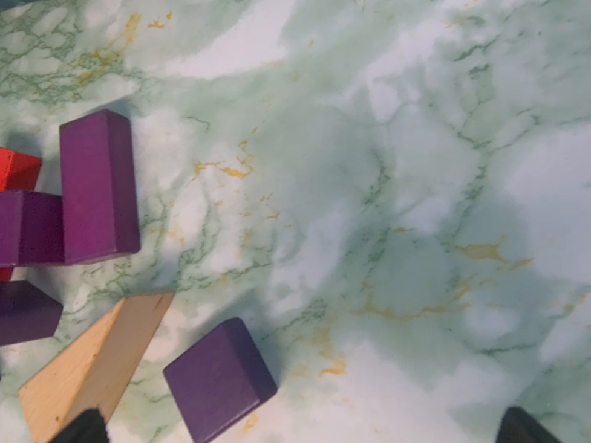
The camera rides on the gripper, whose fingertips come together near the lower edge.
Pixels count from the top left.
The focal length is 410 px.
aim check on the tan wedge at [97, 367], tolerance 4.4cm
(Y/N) N.
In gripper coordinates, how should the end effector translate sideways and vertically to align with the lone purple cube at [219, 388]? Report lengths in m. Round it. Move 0.03m left and 0.03m down.
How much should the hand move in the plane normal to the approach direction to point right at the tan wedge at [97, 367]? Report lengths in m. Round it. The gripper should go 0.07m left and 0.03m down.
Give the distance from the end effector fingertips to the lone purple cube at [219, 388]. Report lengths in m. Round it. Distance is 0.05m.
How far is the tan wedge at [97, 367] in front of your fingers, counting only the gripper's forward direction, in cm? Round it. 4cm more.
